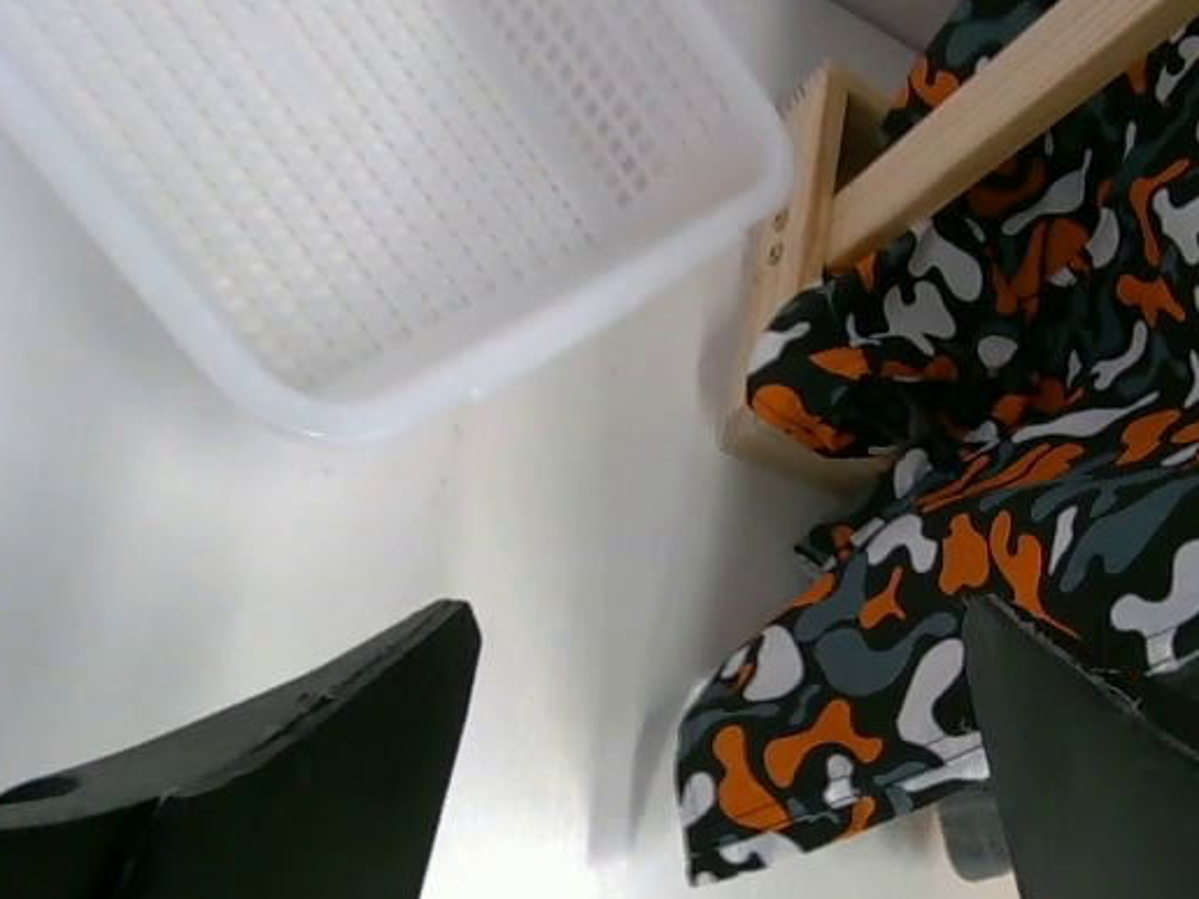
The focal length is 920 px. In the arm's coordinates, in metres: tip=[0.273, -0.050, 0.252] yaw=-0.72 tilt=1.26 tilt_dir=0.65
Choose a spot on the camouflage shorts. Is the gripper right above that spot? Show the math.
Camouflage shorts: at (1069, 406)
Going straight down, the gripper lands at: (386, 717)
Offset right in the image ≈ 0.233 m
Offset up in the image ≈ 0.124 m
Image right, in the arm's axes = (cos(yaw), sin(yaw)) = (cos(-0.72), sin(-0.72)) = (0.752, -0.659)
Image up, in the arm's axes = (-sin(yaw), cos(yaw)) = (0.659, 0.752)
Move = offset right × image right + offset up × image up = 0.233 × (0.752, -0.659) + 0.124 × (0.659, 0.752) = (0.257, -0.060) m
Goal = tip + move = (0.273, -0.050) + (0.257, -0.060) = (0.530, -0.110) m
Distance to move = √(0.257² + (-0.060)²) = 0.264 m
Lined up (within 0.02 m)? 0.264 ≥ 0.02, so no
